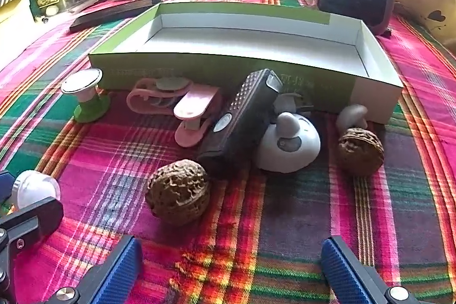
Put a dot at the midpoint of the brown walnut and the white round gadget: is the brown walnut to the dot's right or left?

left

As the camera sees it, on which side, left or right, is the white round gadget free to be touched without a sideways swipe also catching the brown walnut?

right

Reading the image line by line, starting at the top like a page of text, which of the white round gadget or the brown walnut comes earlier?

the white round gadget

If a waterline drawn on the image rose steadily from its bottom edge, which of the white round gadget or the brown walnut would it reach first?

the brown walnut

